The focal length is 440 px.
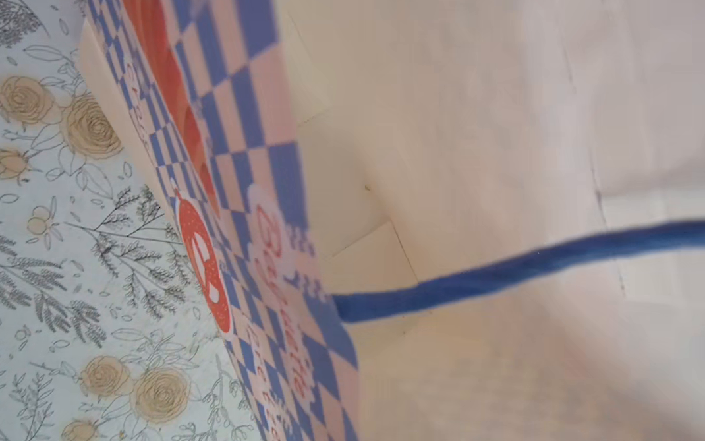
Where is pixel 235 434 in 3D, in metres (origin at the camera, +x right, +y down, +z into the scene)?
(-0.092, 0.158, 0.336)

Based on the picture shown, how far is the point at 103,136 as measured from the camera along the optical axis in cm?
30.7

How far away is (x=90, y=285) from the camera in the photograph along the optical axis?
0.302m

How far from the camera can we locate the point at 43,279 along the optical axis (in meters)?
0.291

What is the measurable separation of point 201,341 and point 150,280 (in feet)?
0.184

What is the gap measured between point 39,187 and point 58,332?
90 millimetres

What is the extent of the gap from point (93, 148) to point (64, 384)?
150mm

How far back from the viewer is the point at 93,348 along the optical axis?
301 millimetres

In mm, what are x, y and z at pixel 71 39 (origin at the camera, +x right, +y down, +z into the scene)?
(-182, -109, 302)

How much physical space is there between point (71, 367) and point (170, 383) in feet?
0.209

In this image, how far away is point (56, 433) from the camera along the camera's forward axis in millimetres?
292

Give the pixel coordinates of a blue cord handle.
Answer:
(530, 264)

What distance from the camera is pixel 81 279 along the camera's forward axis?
0.983 feet

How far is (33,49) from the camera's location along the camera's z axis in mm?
294

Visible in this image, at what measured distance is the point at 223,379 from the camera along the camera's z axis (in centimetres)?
33.4
